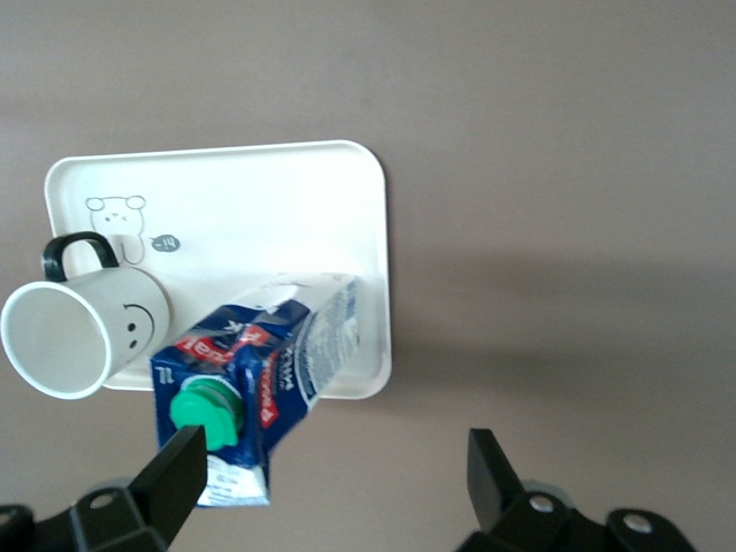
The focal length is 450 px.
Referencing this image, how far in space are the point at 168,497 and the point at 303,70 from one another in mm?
318

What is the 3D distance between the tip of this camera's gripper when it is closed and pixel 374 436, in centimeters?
26.0

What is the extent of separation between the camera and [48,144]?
39.7cm

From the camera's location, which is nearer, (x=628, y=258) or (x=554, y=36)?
(x=554, y=36)

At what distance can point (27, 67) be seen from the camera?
0.385 metres

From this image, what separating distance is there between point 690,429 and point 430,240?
0.862ft

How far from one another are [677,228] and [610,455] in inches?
7.74

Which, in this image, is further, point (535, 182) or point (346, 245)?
point (346, 245)

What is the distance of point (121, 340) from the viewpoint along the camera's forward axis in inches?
13.55

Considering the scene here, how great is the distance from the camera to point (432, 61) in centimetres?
33.2

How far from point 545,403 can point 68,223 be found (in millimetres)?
458

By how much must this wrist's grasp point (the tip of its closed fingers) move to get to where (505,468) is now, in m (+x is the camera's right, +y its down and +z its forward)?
(0.048, -0.007, -0.042)

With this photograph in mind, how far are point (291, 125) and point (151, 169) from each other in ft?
0.436

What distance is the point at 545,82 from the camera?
32.2 centimetres

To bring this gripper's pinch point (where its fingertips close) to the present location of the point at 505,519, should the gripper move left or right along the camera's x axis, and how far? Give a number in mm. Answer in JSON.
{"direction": "right", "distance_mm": 41}

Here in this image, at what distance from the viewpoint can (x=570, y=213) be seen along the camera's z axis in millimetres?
339

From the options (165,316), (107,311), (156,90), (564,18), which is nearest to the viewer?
(564,18)

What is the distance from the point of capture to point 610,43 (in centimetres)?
31.0

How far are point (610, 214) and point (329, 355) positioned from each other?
0.235 meters

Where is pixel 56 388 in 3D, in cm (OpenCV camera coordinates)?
(-25.1, 8.8, 35.2)

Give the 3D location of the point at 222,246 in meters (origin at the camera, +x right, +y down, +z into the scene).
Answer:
(-0.130, -0.027, 0.391)

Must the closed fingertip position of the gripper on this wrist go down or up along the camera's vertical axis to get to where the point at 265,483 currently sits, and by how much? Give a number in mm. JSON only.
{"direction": "down", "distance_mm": 36}

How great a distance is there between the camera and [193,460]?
0.459ft

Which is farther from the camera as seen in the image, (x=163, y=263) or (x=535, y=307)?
(x=163, y=263)

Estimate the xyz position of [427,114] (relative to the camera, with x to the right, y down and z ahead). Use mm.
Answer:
(43, -125, 341)

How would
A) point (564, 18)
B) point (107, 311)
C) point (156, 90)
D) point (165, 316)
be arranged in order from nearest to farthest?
point (564, 18)
point (107, 311)
point (156, 90)
point (165, 316)

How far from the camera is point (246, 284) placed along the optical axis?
39.5 centimetres
